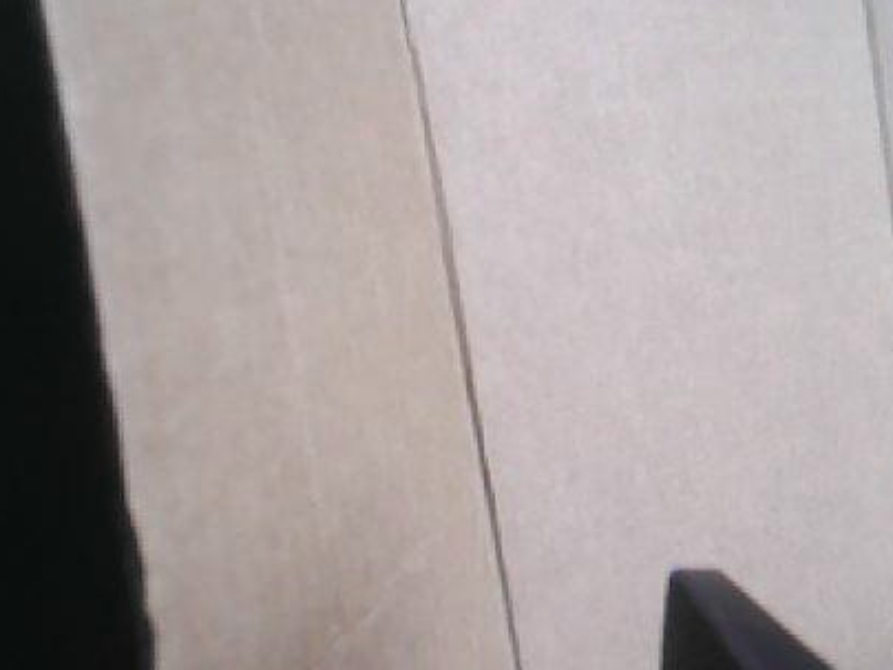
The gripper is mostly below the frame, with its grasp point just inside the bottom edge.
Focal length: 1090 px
Gripper-to-box at pixel column 626, row 224 alignment offset, please.
1. left 4cm and up 2cm
2. right 4cm and down 2cm
3. right 4cm and up 2cm
4. left 4cm and down 2cm
3
Along the approach vector, what's the offset from the TCP to the box at pixel column 626, row 224?
1. 12cm
2. 3cm
3. 6cm
4. 1cm
1
